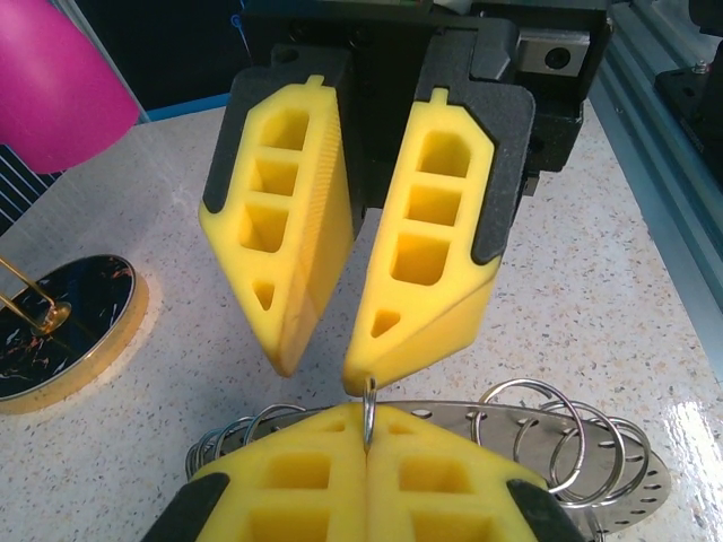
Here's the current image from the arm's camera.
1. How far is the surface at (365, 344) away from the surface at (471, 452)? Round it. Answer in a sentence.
A straight line from the surface at (365, 344) to the surface at (471, 452) would be 3cm long.
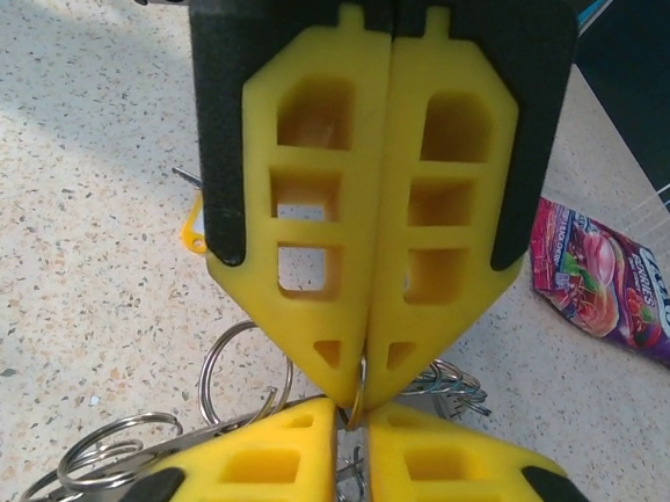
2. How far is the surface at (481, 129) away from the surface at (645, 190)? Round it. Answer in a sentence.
A straight line from the surface at (481, 129) to the surface at (645, 190) would be 62cm long.
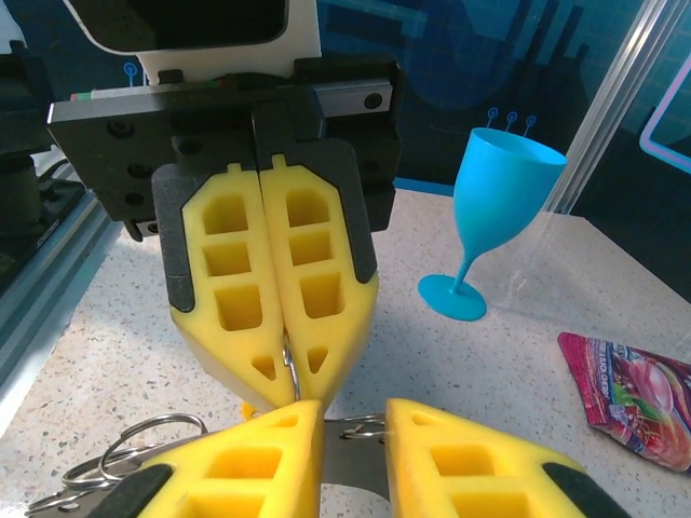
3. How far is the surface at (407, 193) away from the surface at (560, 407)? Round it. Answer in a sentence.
A straight line from the surface at (407, 193) to the surface at (560, 407) would be 40cm long.
